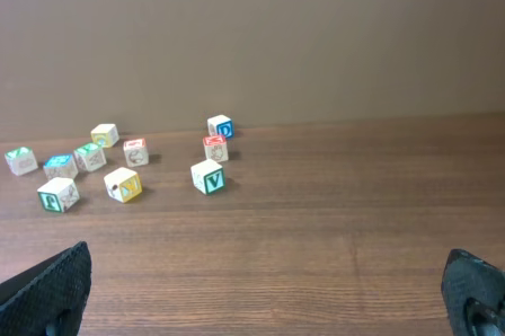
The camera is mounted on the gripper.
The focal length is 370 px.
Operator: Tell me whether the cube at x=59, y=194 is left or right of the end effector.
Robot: Left, that's it.
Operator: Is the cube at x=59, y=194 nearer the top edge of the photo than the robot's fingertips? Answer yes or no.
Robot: Yes.
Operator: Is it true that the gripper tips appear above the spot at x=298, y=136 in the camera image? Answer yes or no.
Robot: No.
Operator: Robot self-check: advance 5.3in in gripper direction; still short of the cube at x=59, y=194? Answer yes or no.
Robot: Yes
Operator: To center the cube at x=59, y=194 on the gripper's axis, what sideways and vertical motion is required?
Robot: Go 9.9in left and 7.0in down.
